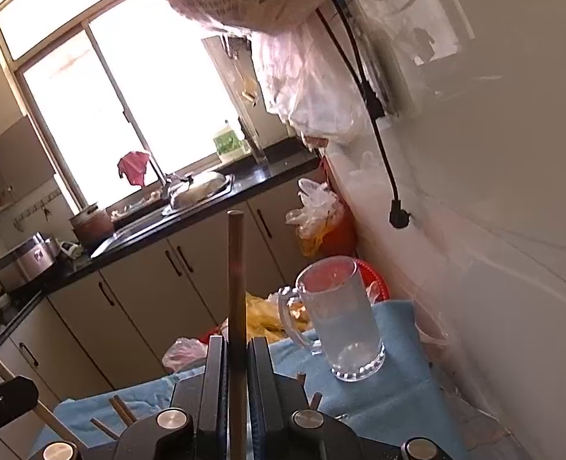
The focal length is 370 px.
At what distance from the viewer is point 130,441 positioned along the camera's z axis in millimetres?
65

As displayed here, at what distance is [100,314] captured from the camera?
155.8cm

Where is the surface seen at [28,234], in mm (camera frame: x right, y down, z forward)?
(-1607, 8, 1917)

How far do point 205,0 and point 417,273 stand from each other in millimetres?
636

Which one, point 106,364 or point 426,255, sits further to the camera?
point 106,364

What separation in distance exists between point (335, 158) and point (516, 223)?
859 millimetres

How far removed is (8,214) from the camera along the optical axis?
1863 millimetres

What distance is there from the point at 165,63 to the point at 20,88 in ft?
3.20

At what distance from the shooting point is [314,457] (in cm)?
6.8

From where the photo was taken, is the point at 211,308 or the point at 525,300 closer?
the point at 525,300

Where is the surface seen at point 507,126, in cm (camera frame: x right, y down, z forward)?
(19.5, -8.9, 26.2)

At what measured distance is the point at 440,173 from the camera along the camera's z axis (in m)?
0.44

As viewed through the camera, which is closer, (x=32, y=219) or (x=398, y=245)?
(x=398, y=245)

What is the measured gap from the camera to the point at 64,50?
1.73m

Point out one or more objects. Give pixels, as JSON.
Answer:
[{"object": "clear glass mug", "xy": [342, 323]}]

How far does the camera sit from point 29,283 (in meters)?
1.50

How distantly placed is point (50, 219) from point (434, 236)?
214.6 centimetres

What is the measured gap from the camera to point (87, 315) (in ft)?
5.09
